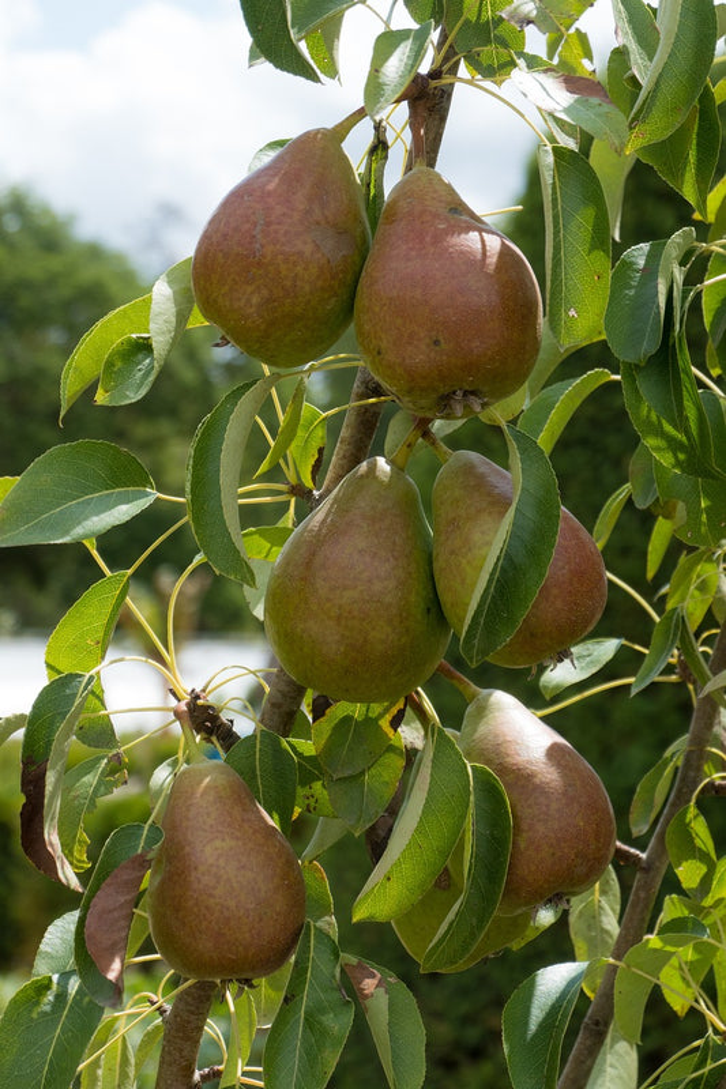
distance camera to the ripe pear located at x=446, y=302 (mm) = 647
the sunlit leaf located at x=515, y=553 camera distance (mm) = 654
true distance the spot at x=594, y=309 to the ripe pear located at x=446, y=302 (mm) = 85
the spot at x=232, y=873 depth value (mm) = 702
